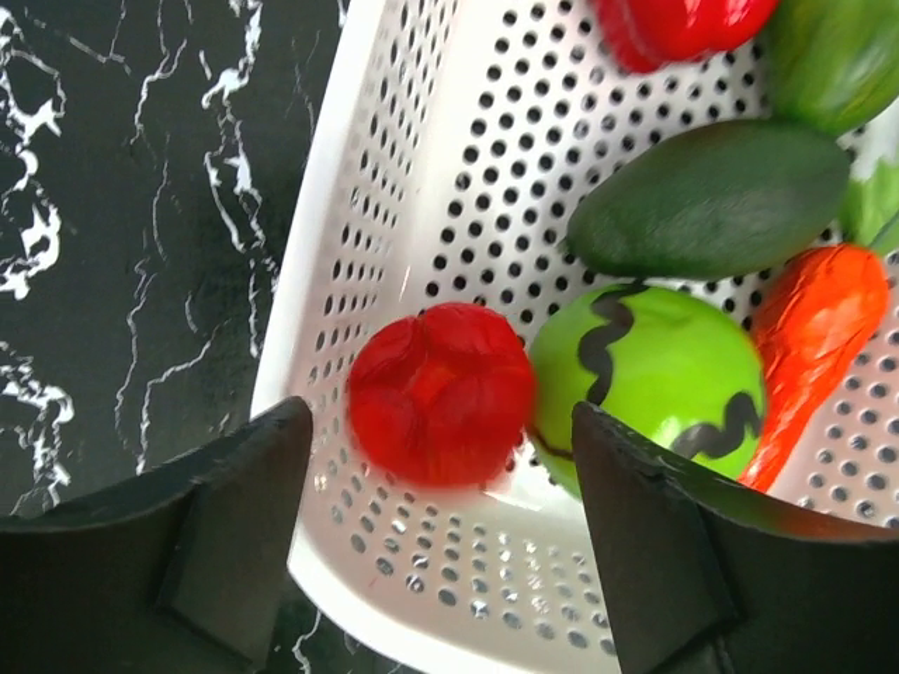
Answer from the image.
Q: The carrot won't move. To reach it, does the white basket at pixel column 475, row 115 go up or down in the image?
A: down
Q: Would a person carrying the carrot over to the red pepper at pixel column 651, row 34 have to move it toward the right or the left side of the photo?
A: left
Q: Moving left or right — which one takes the gripper toward the white basket at pixel column 475, row 115?
A: right
